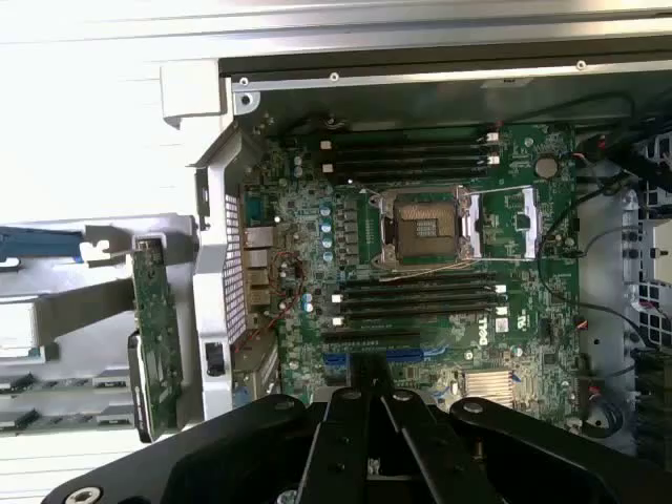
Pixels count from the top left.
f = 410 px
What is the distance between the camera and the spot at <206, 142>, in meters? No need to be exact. 0.23
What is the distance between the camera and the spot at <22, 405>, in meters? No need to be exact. 0.40
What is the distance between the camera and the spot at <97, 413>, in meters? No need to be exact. 0.40
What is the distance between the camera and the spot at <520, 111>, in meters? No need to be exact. 0.34
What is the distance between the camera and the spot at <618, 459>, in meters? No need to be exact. 0.08
